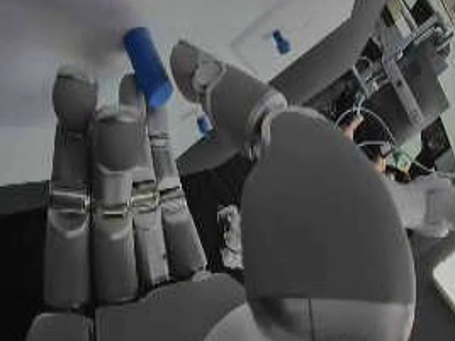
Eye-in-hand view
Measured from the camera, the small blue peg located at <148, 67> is 12 centimeters away.
